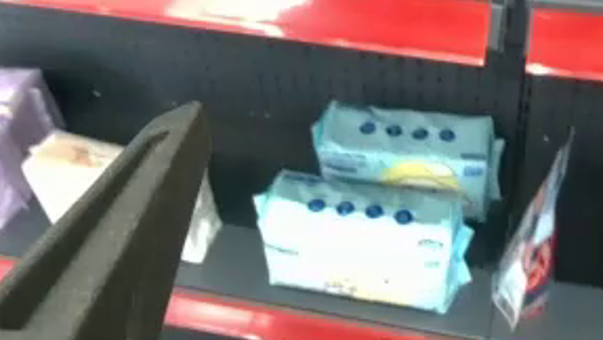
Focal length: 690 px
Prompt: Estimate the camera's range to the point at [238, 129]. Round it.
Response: 93 centimetres

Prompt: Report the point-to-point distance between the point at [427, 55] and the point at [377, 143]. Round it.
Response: 34 centimetres

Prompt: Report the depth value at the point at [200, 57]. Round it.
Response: 87 centimetres

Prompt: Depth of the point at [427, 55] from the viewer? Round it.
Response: 43 centimetres

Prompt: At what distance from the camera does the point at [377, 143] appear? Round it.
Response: 77 centimetres

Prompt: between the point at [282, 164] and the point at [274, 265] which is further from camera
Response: the point at [282, 164]

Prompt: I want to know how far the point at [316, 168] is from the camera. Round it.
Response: 92 centimetres

